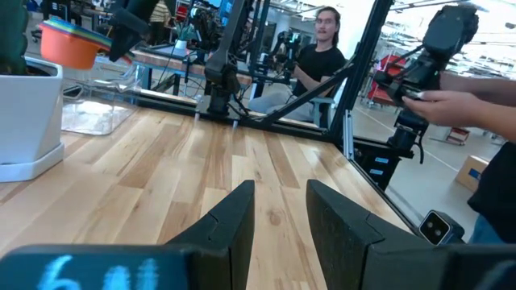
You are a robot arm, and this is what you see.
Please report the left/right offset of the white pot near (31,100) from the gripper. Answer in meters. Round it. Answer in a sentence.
Seen from the wrist camera, the white pot near (31,100) is offset from the fingertips by 0.29 meters to the left.
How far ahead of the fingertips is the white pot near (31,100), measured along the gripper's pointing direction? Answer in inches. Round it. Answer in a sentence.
To be level with the white pot near (31,100), the gripper must still advance 8 inches.
